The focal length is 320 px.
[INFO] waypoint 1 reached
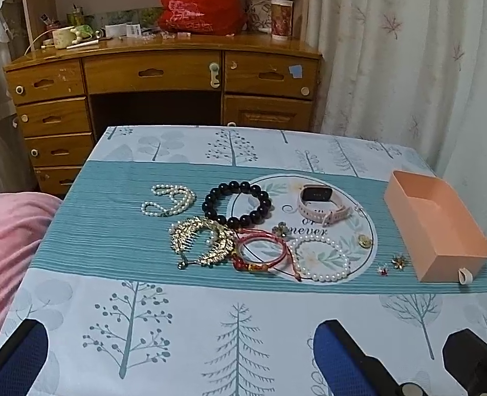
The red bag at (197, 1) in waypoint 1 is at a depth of 98 cm.
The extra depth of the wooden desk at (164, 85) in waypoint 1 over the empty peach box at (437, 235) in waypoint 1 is 62 cm.
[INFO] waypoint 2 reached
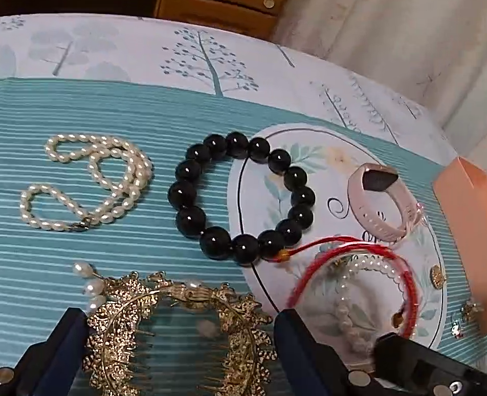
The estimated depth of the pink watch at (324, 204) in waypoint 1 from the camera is 44 cm.
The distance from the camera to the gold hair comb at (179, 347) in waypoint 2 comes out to 12 cm.
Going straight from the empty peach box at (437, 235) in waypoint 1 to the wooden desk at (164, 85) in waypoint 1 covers 96 cm.
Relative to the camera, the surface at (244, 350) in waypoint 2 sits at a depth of 12 cm.
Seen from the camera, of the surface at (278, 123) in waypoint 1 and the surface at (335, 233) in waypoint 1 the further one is the surface at (278, 123) in waypoint 1.
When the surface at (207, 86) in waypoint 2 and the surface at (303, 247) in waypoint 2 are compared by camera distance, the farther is the surface at (207, 86) in waypoint 2.
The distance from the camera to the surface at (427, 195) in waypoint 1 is 48 cm.
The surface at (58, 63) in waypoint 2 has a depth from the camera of 20 cm.
